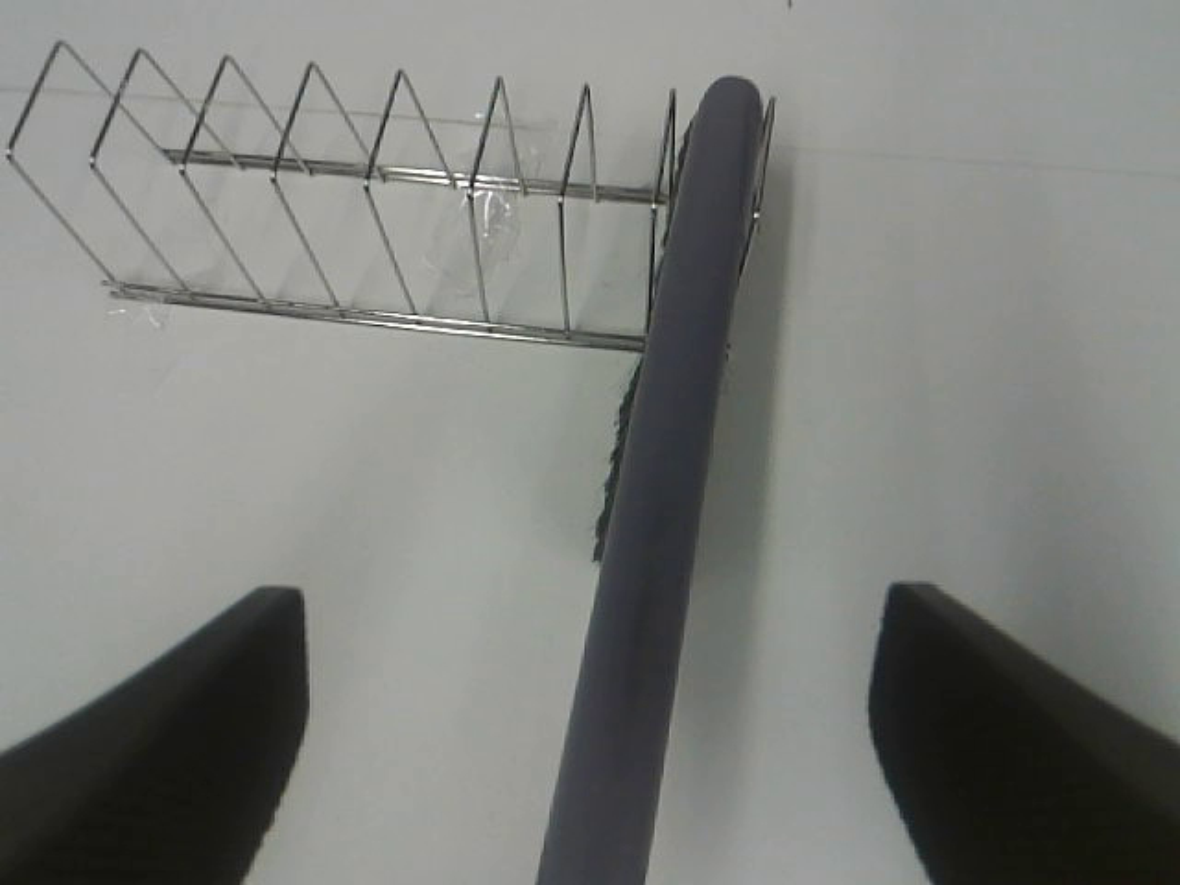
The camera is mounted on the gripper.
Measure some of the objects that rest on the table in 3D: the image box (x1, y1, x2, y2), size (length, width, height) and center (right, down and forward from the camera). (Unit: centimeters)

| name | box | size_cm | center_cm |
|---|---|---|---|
| metal wire rack | [6, 41, 682, 350] | [34.2, 14.7, 6.0] | [-13.0, -13.8, 44.2] |

